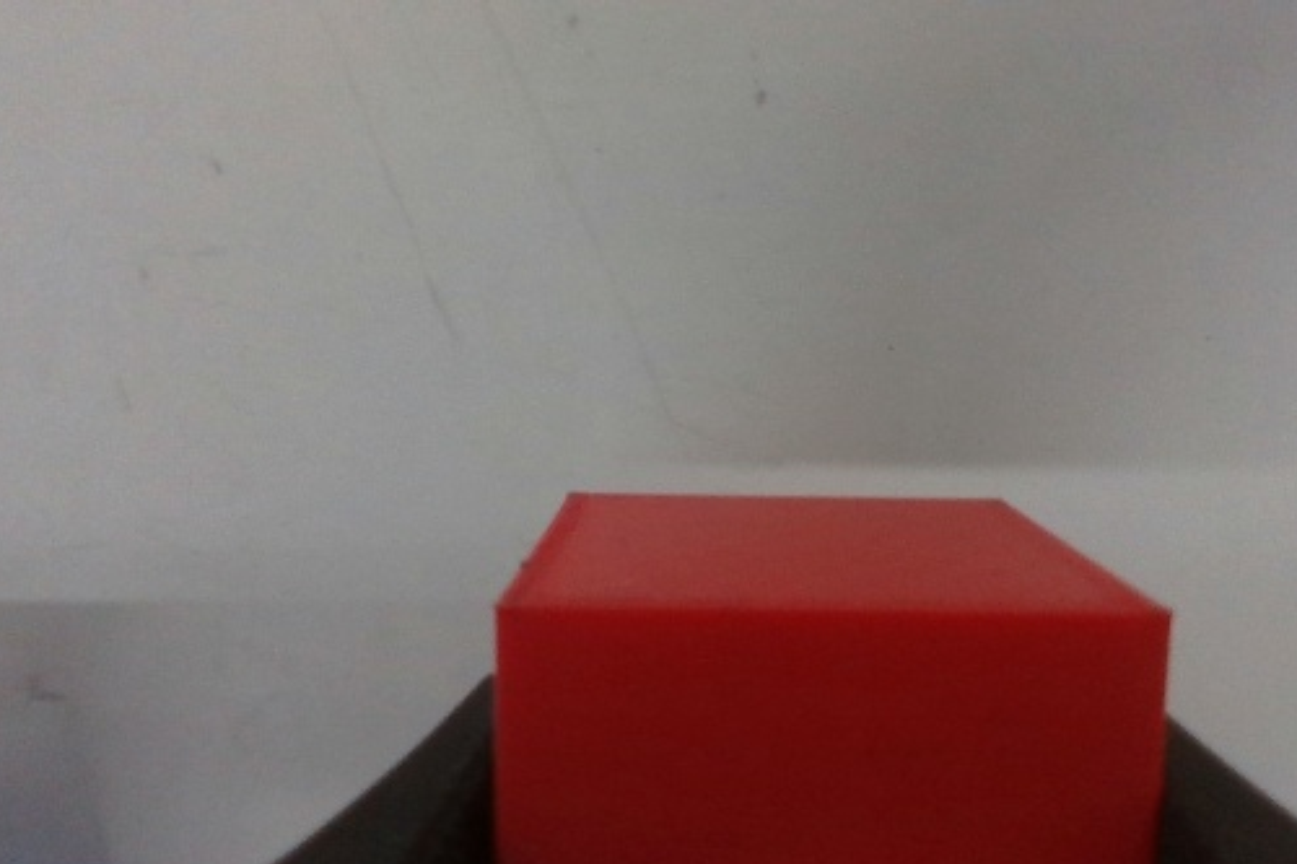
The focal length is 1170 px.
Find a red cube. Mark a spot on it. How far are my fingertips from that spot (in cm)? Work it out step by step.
Where the fingertips would meet: at (794, 777), depth ≈ 11.9 cm
Red cube: at (828, 740), depth ≈ 9.5 cm
Ahead = object depth − fingertip depth = 9.5 − 11.9 = -2.4 cm
Right of the fingertips ≈ 0.1 cm
Down from the fingertips ≈ -0.9 cm
Total distance = √(ahead² + right² + down²) = √((-2.4)² + 0.1² + (-0.9)²) = 2.6 cm
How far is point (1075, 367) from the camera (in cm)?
18.5
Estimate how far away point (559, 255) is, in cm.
18.0
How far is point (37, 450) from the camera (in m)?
0.183
